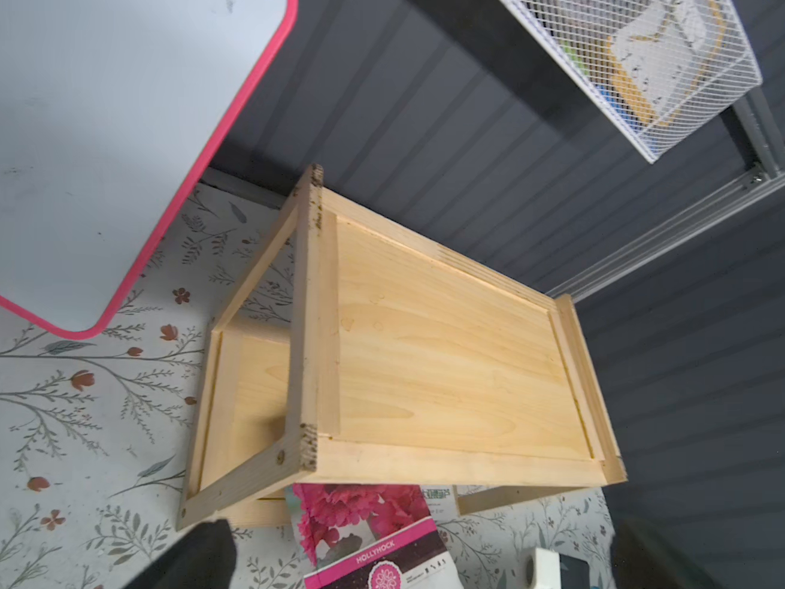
Gripper-to-pink-framed whiteboard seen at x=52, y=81 alignment offset, please.
Options: right: 8 inches, up: 4 inches | left: 8 inches, down: 4 inches | right: 8 inches, down: 4 inches | left: 8 inches, up: 4 inches
left: 8 inches, up: 4 inches
The pink-framed whiteboard — how far ahead of the fingertips along the approach axis?
Options: 4 inches | 17 inches | 8 inches
8 inches
